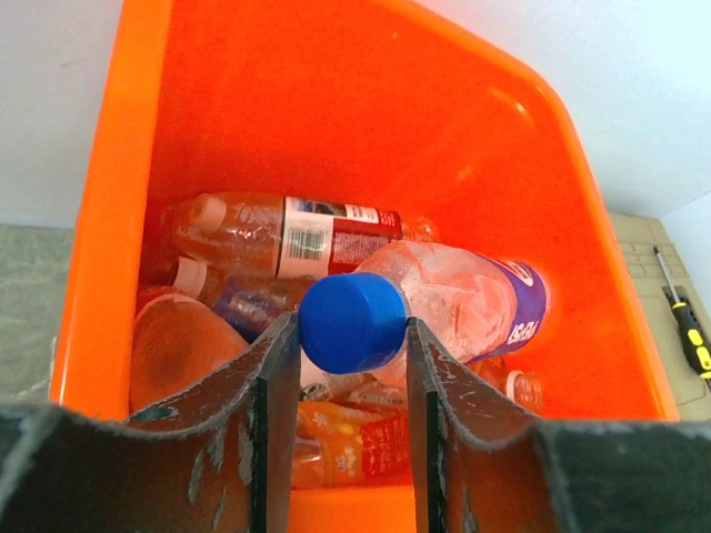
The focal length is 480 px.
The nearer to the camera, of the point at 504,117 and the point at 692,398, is the point at 504,117.
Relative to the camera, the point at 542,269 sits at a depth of 336 millimetres.
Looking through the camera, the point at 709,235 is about 749 millimetres away.
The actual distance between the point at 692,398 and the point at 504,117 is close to 471 millimetres.
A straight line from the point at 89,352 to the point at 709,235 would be 899 millimetres long.
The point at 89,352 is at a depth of 131 millimetres.
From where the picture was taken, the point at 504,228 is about 374 millimetres away.
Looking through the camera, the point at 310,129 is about 377 millimetres away.
